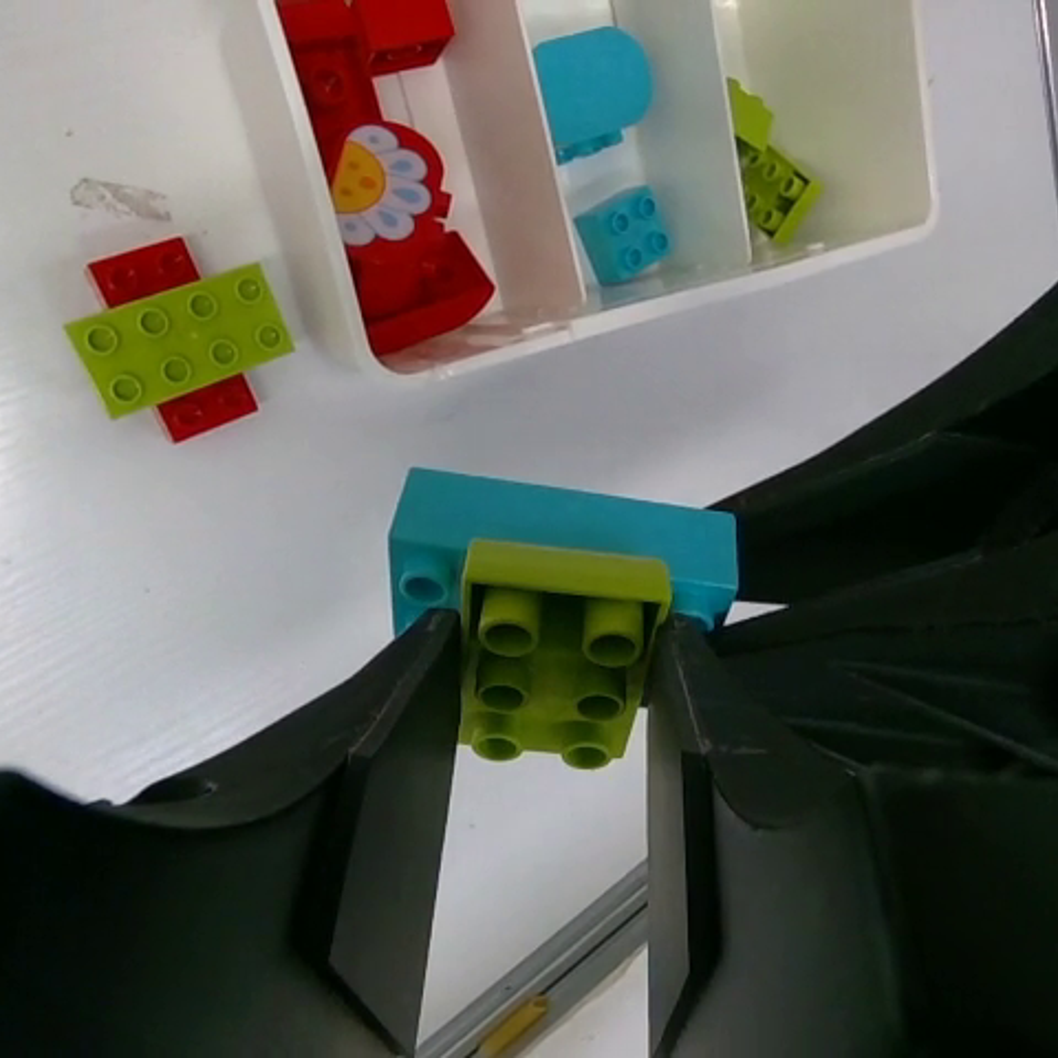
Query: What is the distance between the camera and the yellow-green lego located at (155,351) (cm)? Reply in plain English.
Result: The yellow-green lego located at (155,351) appears at a camera distance of 27 cm.
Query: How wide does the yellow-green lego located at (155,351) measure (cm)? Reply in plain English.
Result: Width-wise, the yellow-green lego located at (155,351) comes in at 3 cm.
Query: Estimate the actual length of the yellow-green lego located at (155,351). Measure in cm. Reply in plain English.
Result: Measured along its longest side, the yellow-green lego located at (155,351) is about 6 cm.
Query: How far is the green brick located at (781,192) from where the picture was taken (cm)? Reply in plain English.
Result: Measured from the camera, the green brick located at (781,192) is 39 cm away.
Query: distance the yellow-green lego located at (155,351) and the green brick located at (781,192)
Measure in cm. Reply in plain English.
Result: The distance of the yellow-green lego located at (155,351) from the green brick located at (781,192) is about 27 cm.
